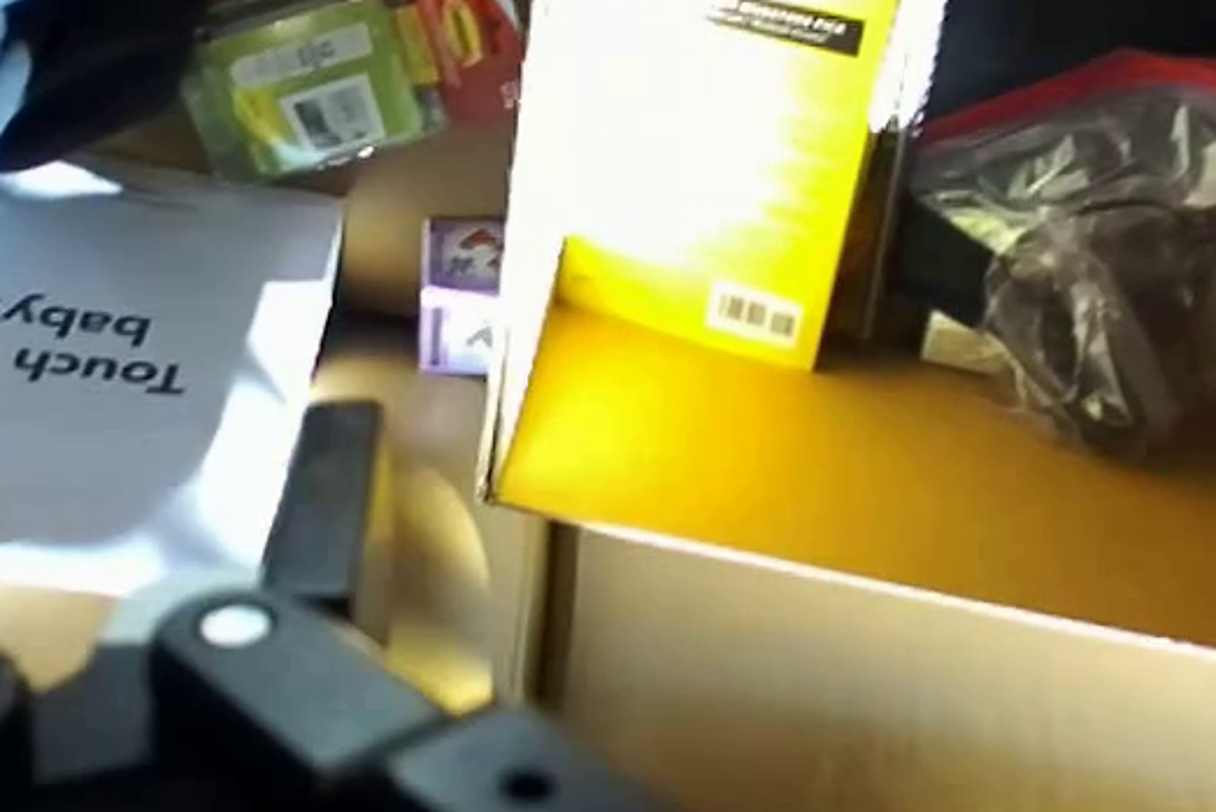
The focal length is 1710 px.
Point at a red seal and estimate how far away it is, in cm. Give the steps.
Location: (1161, 231)
Edges: (1195, 59), (1206, 417)
Apparent span = sqrt((1206 - 1195)**2 + (417 - 59)**2) = 358 px
Real span ~ 17.5 cm
Depth = focal length * real span / apparent span = 1710 * 17.5 / 358 = 83.6 cm
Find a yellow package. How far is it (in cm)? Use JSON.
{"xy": [719, 140], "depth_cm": 82.1}
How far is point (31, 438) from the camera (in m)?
0.730
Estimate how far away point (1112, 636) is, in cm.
71.4
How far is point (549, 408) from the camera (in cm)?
78.7
